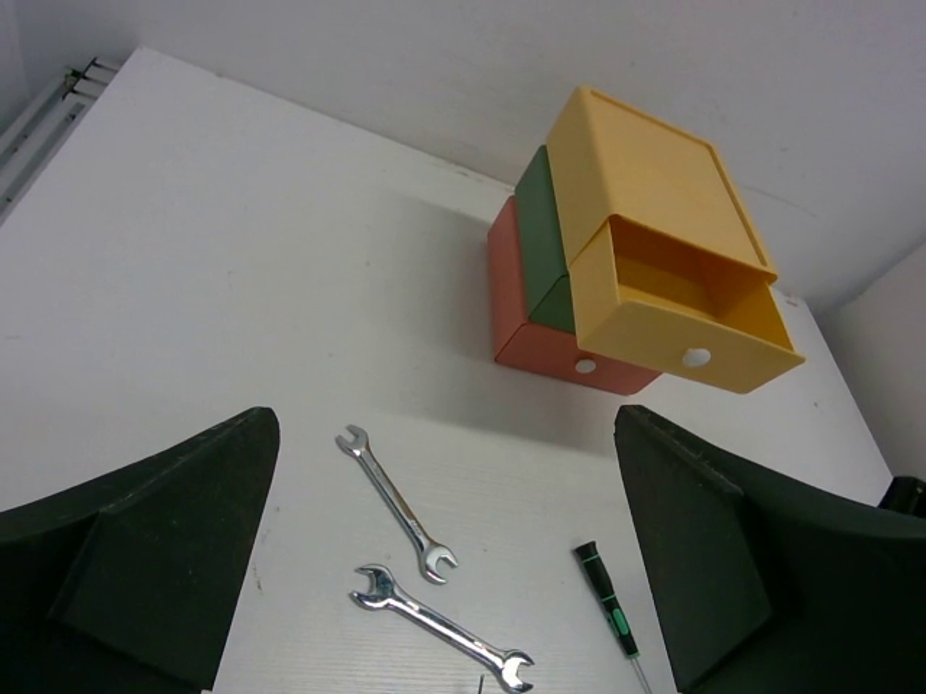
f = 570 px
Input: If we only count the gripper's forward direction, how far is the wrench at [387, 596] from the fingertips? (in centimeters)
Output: 4.2
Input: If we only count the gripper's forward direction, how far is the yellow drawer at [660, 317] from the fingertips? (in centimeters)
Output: 19.9
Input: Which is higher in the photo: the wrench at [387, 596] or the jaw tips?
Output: the jaw tips
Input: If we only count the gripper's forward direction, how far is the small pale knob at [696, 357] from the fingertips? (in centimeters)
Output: 20.0
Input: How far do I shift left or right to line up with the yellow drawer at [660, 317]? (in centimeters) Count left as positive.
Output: -14.7
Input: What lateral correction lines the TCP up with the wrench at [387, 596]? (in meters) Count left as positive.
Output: 0.053
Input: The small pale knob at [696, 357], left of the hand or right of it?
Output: right
